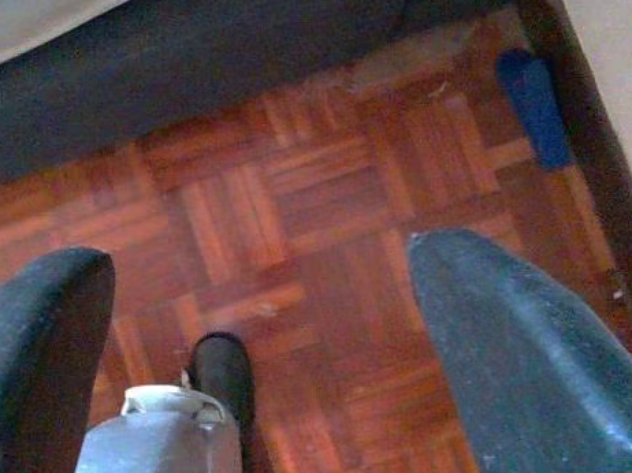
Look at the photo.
Question: I'd like to know the width of the blue scrap located at column 532, row 107. Measure in cm. Number only.
Answer: 4.8

Question: Please tell me the depth of the blue scrap located at column 532, row 107 as seen from the camera. Measure in cm. Number only.
Answer: 66.1

Question: How long is it, the blue scrap located at column 532, row 107 in cm? Number only.
Answer: 15.5

